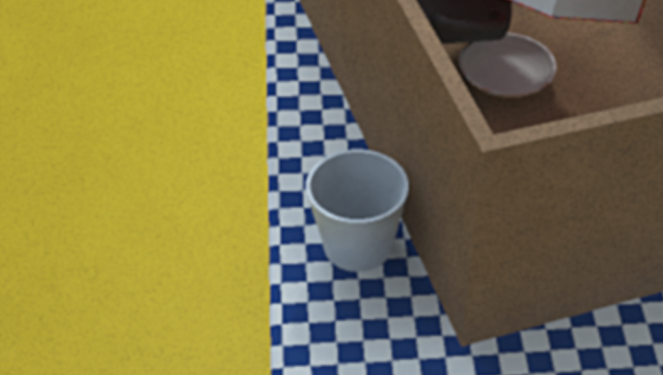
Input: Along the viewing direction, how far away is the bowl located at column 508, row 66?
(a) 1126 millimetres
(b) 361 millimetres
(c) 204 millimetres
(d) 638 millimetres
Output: a
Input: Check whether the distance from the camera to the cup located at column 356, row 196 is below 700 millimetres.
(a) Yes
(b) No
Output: b
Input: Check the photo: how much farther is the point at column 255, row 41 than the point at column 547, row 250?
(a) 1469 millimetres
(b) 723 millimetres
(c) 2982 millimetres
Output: a
